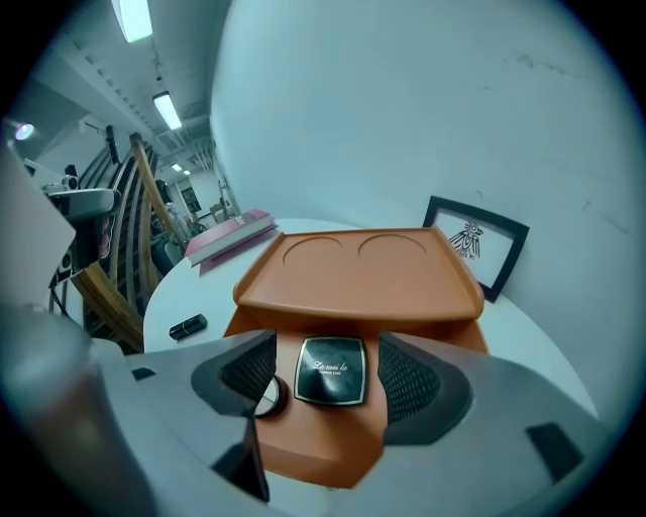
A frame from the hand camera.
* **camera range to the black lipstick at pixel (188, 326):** 19.6 cm.
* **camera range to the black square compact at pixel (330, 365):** 12.5 cm.
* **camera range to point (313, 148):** 37.8 cm.
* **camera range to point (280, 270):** 18.7 cm.
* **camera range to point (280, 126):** 44.0 cm.
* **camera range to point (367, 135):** 24.2 cm.
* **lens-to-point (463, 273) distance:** 11.5 cm.
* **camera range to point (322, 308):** 13.3 cm.
